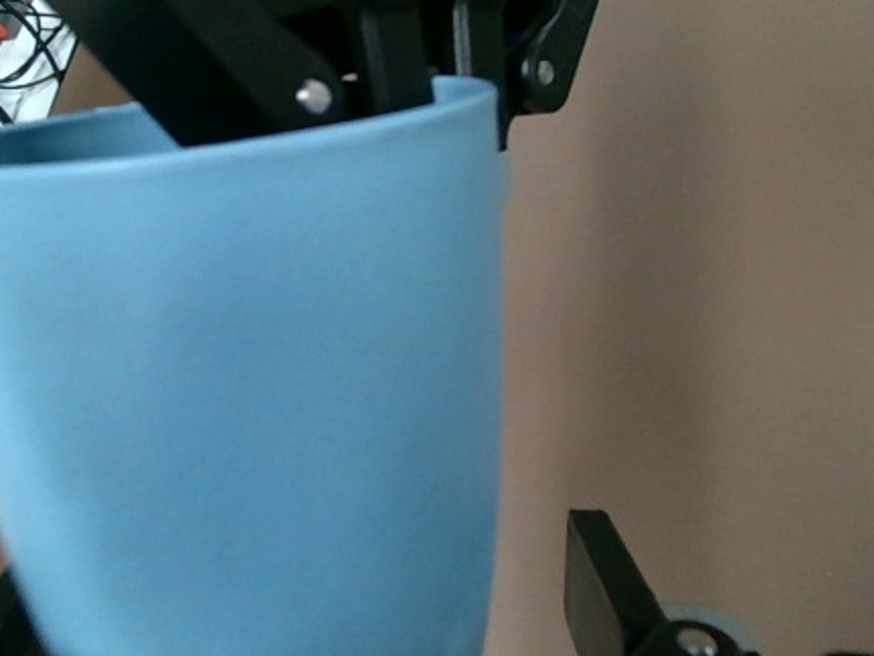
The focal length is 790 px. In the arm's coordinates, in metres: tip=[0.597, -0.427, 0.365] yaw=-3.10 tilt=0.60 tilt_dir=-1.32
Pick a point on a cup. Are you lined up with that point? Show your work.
Cup: pixel (221, 399)
Going straight down, the gripper lands at: (339, 524)
Error right in the picture: about 0.002 m
Error up in the picture: about 0.003 m
Picture right, in the arm's axes = (cos(yaw), sin(yaw)) = (cos(-3.10), sin(-3.10)) = (-0.999, -0.042)
Picture up, in the arm's axes = (-sin(yaw), cos(yaw)) = (0.042, -0.999)
Move = error right * picture right + error up * picture up = 0.002 * (-0.999, -0.042) + 0.003 * (0.042, -0.999) = (-0.002, -0.003) m
Goal = tip + move = (0.597, -0.427) + (-0.002, -0.003) = (0.595, -0.430) m
Distance to move = sqrt((-0.002)^2 + (-0.003)^2) = 0.004 m
Lined up (within 0.02 m)? 0.004 < 0.02, so yes
